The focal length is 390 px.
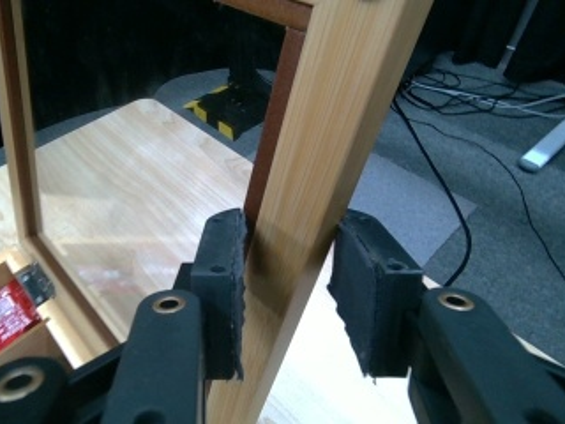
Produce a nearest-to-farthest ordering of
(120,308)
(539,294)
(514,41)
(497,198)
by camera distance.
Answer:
(120,308) → (539,294) → (497,198) → (514,41)

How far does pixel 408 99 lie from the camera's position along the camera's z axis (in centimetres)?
167.6

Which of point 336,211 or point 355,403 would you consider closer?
point 336,211

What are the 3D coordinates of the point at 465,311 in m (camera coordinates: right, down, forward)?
(0.031, 0.017, 0.068)

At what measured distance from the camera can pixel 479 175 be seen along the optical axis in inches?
53.98

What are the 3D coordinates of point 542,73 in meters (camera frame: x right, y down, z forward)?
(1.116, -0.597, 1.723)

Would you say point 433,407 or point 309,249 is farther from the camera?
point 309,249

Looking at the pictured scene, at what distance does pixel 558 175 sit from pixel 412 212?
56.1cm

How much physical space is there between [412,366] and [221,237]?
4.7 cm

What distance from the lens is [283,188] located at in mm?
92

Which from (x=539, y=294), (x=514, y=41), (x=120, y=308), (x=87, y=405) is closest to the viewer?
(x=87, y=405)

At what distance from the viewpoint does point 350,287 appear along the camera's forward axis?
0.285 feet

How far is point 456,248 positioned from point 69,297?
3.709ft

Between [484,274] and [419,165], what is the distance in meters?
0.460

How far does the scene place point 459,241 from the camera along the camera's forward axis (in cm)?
118.3

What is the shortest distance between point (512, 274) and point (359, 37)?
48.08 inches

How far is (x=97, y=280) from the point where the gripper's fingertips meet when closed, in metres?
0.162

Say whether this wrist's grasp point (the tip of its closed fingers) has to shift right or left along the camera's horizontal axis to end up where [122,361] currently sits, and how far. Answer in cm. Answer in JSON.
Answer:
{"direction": "left", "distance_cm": 2.4}

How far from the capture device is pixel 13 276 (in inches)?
10.82

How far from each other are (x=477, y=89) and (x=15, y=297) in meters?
1.901

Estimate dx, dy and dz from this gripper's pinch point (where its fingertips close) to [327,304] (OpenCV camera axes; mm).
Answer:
(37, 73, 219)

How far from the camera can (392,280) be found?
0.242ft

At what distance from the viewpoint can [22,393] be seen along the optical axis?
5.0cm

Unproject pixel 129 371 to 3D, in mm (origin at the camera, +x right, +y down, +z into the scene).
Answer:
(-22, 23, 53)

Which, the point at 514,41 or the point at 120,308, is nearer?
the point at 120,308

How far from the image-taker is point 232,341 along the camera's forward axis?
7.5 centimetres

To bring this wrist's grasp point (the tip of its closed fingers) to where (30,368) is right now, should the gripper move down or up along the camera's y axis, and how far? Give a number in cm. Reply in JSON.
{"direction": "down", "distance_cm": 1.7}
